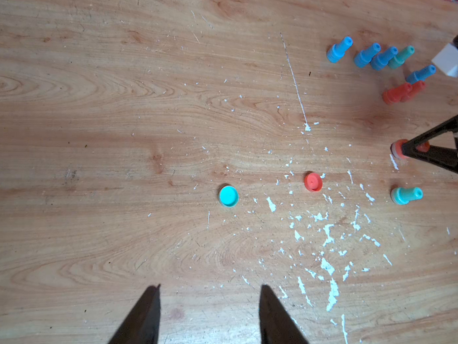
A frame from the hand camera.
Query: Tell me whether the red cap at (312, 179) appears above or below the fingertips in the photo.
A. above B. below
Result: A.
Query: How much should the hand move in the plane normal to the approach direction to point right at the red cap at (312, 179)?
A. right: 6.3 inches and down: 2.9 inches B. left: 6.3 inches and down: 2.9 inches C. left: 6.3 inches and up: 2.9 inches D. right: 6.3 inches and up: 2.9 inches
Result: A.
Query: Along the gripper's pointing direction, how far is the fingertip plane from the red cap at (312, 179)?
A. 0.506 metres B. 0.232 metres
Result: B.
